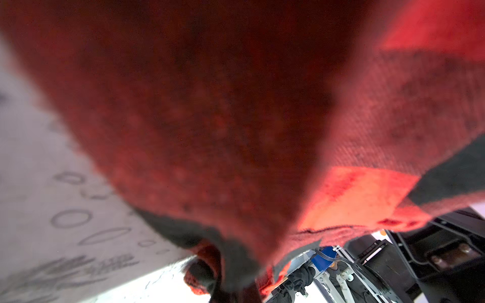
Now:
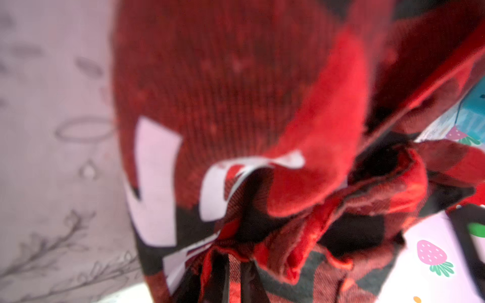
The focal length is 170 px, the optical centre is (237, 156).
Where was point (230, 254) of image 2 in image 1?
moved
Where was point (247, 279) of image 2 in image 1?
moved
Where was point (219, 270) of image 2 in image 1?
moved
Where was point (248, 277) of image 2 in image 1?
moved
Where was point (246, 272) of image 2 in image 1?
moved
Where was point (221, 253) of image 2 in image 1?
moved
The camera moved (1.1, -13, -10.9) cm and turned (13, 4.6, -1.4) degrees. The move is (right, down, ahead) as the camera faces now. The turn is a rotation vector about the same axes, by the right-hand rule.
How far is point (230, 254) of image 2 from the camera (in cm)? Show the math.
Match in image 1: it moved, so can't triangulate
Estimated depth ≈ 7.9 cm
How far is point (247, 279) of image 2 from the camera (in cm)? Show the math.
Match in image 1: it moved, so can't triangulate
Estimated depth ≈ 6.6 cm
